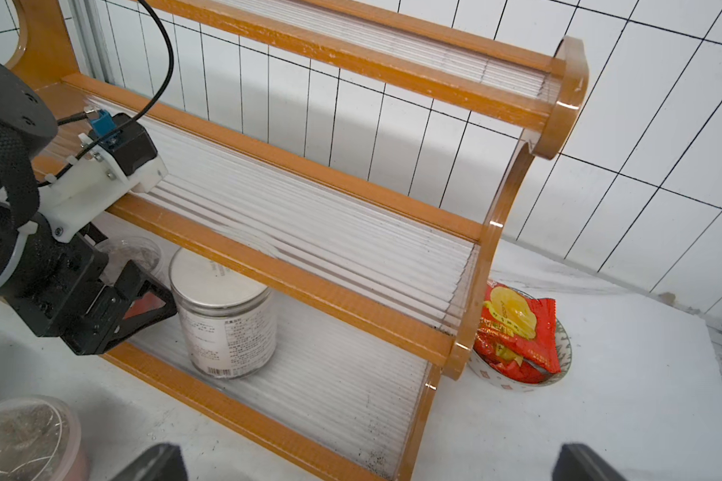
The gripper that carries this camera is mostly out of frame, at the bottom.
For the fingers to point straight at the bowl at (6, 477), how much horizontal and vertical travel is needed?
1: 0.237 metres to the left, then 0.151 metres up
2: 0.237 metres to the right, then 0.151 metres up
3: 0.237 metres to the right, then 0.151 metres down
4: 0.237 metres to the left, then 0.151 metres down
4
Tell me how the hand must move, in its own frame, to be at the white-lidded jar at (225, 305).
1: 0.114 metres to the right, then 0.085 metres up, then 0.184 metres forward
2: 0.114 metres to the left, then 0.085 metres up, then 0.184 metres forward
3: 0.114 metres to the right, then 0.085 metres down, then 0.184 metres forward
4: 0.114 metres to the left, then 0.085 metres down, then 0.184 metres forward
4
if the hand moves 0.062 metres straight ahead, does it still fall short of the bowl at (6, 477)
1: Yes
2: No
1
